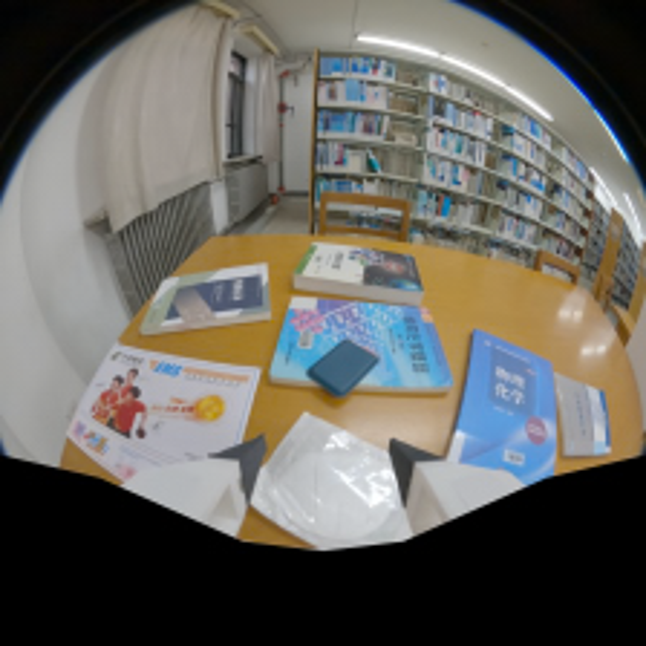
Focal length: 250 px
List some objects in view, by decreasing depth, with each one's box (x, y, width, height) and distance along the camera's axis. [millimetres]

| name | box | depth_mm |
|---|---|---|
| radiator | [225, 159, 43, 66] | 2806 |
| radiator | [101, 185, 112, 129] | 1353 |
| wooden chair | [317, 193, 93, 49] | 987 |
| thick white book | [294, 242, 130, 64] | 524 |
| blue textbook | [268, 297, 185, 98] | 384 |
| blue textbook | [447, 329, 110, 156] | 290 |

